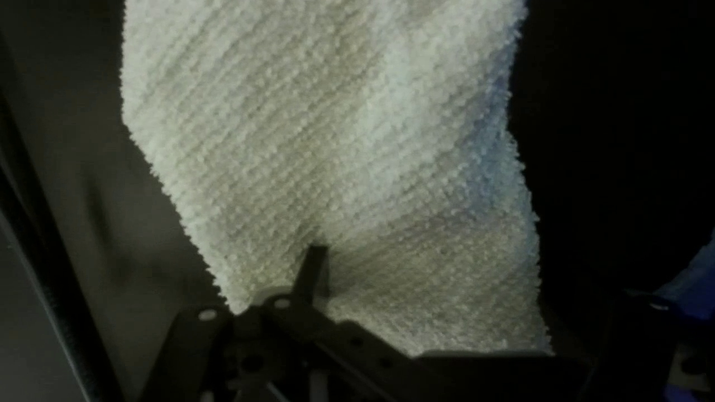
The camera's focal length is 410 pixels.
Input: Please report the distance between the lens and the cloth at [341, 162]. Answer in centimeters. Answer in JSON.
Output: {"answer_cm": 13.4}
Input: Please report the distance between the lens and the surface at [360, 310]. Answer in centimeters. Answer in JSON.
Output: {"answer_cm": 15.3}
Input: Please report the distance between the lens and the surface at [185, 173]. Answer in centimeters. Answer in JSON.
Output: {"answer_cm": 13.5}
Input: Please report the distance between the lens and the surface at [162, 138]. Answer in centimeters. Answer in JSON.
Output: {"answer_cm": 13.1}
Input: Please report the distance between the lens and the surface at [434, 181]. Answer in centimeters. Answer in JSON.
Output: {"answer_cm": 12.9}
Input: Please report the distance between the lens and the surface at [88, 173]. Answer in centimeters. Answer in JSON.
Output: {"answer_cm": 15.6}
